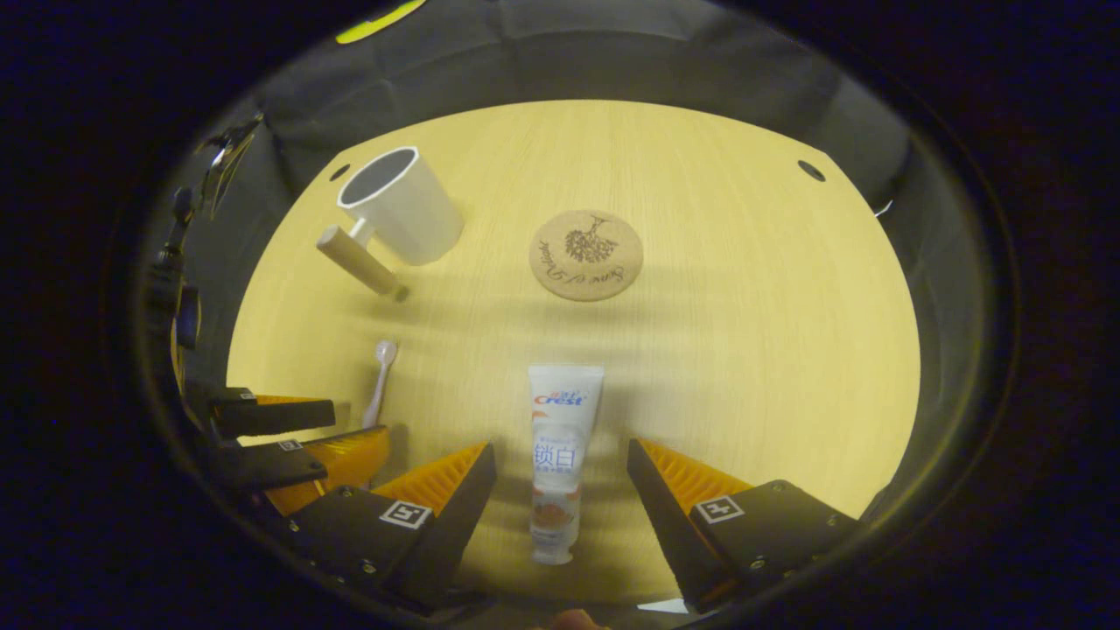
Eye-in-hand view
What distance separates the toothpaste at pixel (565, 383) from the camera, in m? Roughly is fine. 0.17 meters.
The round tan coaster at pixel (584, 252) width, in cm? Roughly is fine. 9 centimeters.
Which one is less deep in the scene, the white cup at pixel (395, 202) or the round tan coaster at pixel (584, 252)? The white cup.
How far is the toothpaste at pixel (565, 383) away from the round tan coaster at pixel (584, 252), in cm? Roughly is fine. 11 centimeters.
